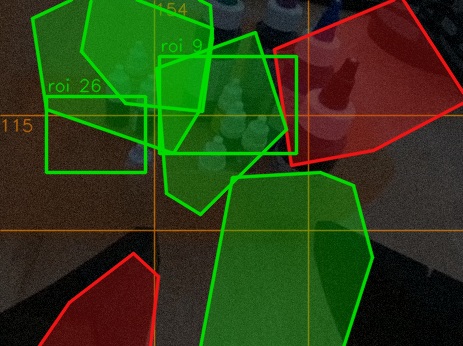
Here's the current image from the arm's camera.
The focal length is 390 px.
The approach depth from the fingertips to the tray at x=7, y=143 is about 16 cm.
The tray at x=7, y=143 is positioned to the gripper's left.
